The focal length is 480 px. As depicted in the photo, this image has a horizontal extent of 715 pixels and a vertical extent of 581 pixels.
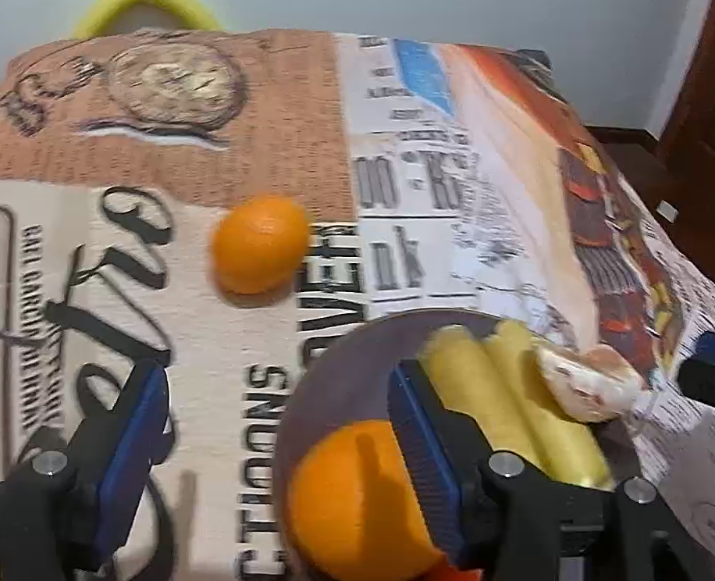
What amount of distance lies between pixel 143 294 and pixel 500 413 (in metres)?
0.20

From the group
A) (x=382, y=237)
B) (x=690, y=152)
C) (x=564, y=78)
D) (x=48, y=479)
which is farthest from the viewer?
(x=690, y=152)

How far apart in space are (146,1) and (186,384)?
3.434 ft

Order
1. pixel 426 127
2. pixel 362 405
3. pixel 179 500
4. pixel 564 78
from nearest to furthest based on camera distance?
pixel 179 500
pixel 362 405
pixel 426 127
pixel 564 78

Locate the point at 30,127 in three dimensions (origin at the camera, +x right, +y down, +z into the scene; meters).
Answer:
(-0.250, -0.123, 0.292)

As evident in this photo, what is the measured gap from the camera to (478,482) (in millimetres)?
80

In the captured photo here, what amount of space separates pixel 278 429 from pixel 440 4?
1.33 m

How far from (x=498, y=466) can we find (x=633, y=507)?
0.091 ft

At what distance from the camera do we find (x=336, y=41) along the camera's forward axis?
48.1cm

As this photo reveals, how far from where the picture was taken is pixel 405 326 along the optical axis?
0.858 feet

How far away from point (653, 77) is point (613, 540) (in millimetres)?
2276

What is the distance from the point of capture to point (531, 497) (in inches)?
2.90

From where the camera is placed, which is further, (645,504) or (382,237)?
(382,237)

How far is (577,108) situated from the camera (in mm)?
1669

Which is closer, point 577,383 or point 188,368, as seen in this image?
point 577,383

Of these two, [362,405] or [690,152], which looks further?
[690,152]

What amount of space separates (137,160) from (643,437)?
15.10 inches

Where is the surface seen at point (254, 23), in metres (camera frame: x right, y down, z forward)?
(-0.241, -0.669, 1.055)

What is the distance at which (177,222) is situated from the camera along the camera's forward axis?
28.9cm

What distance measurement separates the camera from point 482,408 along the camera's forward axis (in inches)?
8.36

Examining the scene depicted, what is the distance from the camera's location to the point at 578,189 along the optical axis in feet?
1.30

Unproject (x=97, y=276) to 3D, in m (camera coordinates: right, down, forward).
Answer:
(-0.141, -0.006, 0.236)

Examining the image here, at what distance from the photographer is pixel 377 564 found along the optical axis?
0.480 feet
